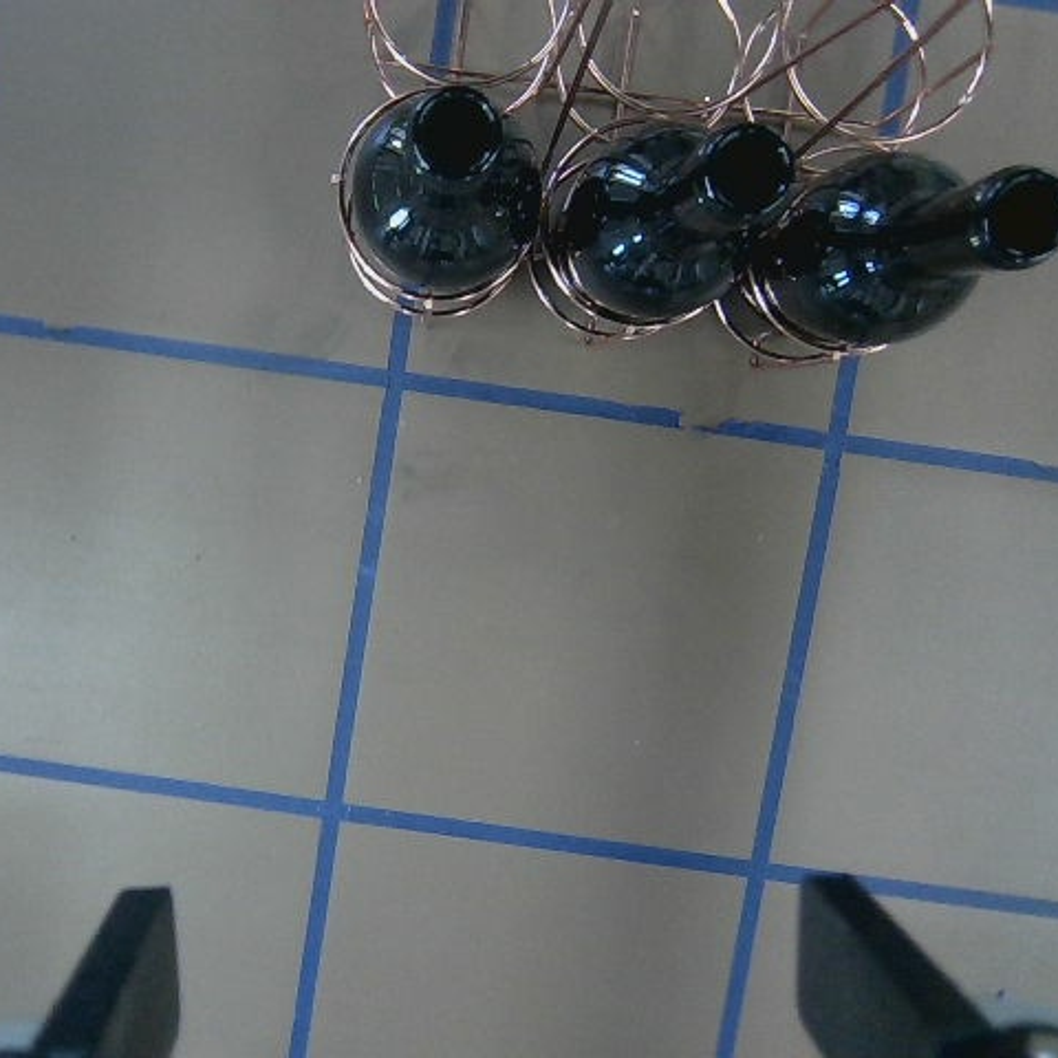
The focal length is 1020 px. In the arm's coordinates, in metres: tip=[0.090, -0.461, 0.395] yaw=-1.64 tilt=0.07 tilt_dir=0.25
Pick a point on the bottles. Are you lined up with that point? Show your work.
Bottles: pixel (664, 210)
Where the gripper would land: (444, 615)
Error right in the picture ≈ 0.073 m
Error up in the picture ≈ 0.160 m
Picture right, in the arm's axes = (cos(yaw), sin(yaw)) = (cos(-1.64), sin(-1.64)) = (-0.069, -0.998)
Picture up, in the arm's axes = (-sin(yaw), cos(yaw)) = (0.998, -0.069)
Move = error right × picture right + error up × picture up = 0.073 × (-0.069, -0.998) + 0.160 × (0.998, -0.069) = (0.155, -0.084) m
Target = tip + move = (0.090, -0.461) + (0.155, -0.084) = (0.245, -0.545) m
Distance to move = √(0.155² + (-0.084)²) = 0.176 m
Lined up (within 0.02 m)? 0.176 ≥ 0.02, so no
